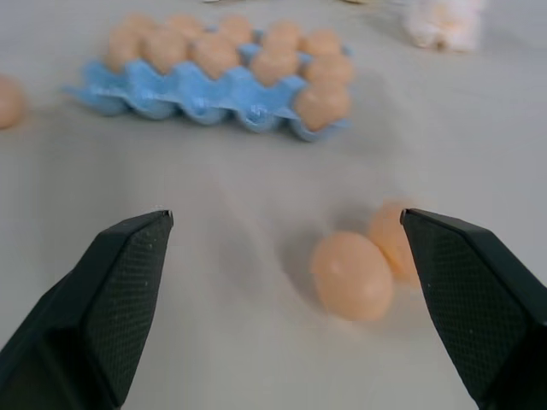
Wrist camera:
**Question:** Can you tell how far the spot at <332, 121> is from the camera? Measure in cm. Round it.
**Answer:** 27 cm

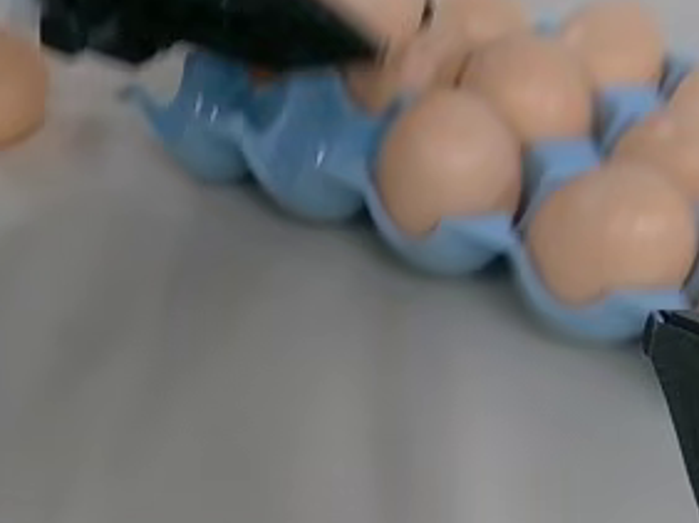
**Question:** Can you tell how far the spot at <107, 291> is from the camera? Measure in cm. Round it.
**Answer:** 28 cm

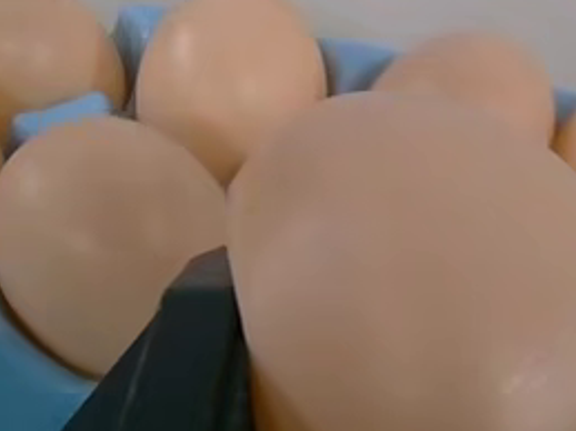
**Question:** Can you tell how far the spot at <47, 83> is from the camera? Measure in cm. Round it.
**Answer:** 19 cm

